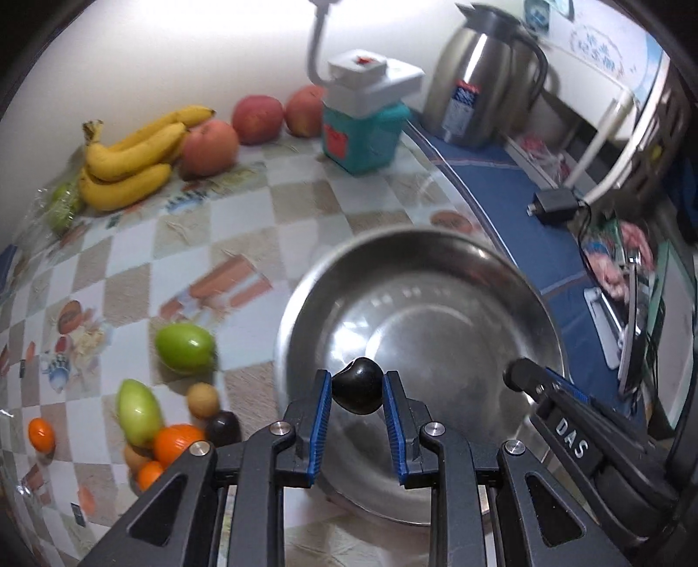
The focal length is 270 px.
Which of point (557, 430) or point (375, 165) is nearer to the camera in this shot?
point (557, 430)

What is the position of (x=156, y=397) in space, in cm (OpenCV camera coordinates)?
(-15.5, 7.1, 16.0)

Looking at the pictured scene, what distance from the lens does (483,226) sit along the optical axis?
277 millimetres

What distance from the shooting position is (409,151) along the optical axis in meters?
0.327

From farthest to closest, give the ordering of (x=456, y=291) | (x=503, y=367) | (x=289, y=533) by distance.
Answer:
(x=456, y=291)
(x=503, y=367)
(x=289, y=533)

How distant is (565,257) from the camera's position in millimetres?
285

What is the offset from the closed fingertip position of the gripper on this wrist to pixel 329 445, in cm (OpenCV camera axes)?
(-1.6, 5.6, 2.7)

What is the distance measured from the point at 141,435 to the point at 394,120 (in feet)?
1.166

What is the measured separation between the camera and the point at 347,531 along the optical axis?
0.139 meters

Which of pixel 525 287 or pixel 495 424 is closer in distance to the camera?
pixel 495 424

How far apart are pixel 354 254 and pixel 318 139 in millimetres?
233

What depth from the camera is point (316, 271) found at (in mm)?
186

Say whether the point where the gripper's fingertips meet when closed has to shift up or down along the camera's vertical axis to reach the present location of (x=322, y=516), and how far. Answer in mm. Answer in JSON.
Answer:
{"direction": "down", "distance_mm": 109}

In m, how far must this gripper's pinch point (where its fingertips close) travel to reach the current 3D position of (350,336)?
0.072

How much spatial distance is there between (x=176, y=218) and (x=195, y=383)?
0.179 meters

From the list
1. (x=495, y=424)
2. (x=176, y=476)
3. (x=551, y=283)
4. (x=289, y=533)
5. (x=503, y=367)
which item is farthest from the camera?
(x=551, y=283)

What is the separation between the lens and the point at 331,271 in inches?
7.52

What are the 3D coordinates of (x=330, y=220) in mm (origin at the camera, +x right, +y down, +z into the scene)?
(-22, -83, 248)

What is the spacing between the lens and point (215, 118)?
0.294 meters

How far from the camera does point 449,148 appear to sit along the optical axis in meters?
0.354

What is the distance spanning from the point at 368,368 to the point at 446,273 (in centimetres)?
14.5

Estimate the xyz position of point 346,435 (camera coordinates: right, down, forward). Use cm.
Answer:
(-0.5, 8.9, 17.0)

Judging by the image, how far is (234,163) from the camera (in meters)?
0.278

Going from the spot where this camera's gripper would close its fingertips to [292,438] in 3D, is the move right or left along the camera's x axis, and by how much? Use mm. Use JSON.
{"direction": "left", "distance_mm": 18}

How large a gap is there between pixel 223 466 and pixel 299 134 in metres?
0.380

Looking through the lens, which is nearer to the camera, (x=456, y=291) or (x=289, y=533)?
(x=289, y=533)

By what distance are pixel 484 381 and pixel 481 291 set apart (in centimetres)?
8.4
